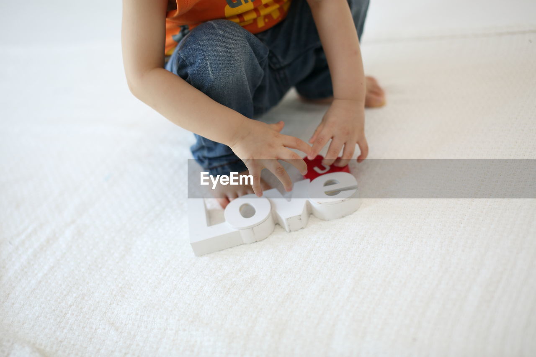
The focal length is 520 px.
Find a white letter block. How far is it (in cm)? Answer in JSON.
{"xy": [271, 211], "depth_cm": 64.9}
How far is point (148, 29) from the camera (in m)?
0.64
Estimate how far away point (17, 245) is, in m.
0.71
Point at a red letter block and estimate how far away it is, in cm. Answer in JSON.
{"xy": [321, 168], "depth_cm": 69.9}
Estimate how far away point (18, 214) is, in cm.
76.2
